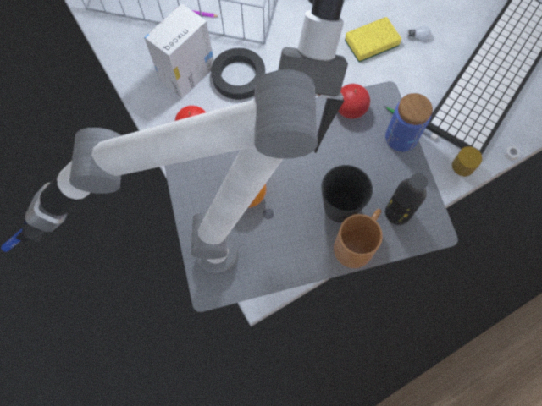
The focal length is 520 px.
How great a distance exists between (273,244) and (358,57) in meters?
0.456

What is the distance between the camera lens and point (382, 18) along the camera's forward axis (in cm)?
113.7

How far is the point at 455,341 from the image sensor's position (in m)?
1.756

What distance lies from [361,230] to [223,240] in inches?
11.26

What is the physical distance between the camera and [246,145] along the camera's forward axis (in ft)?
1.664

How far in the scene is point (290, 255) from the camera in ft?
3.194

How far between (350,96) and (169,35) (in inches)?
14.36

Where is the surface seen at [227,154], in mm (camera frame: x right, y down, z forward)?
(-88, -99, 1050)

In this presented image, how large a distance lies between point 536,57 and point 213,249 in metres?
0.827

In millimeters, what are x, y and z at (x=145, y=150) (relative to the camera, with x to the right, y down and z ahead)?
(-138, -57, 569)

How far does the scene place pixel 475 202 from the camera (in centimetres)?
193.4

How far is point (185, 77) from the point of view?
105.4 cm

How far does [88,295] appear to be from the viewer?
5.999 ft

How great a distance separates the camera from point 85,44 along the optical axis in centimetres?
220.4

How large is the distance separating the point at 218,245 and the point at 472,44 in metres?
0.750

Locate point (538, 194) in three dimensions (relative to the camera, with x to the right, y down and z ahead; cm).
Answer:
(102.2, -3.1, 194.2)

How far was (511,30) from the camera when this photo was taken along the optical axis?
3.712 ft

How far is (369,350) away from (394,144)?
95.8 centimetres

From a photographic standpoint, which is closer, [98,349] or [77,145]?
[77,145]
